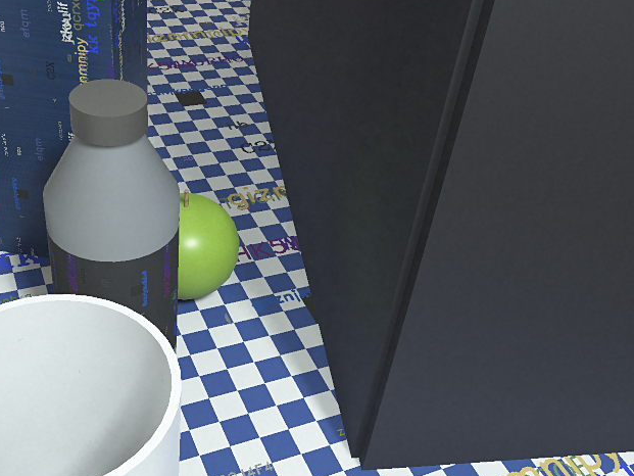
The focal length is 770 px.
The actual distance between the spot at (620, 460) and the bottle at (114, 207) is close to 0.27 meters.
The camera sees the bottle at (114, 207) at a depth of 0.30 meters.
Relative to the camera, the spot at (409, 418) sits at a depth of 0.34 meters.
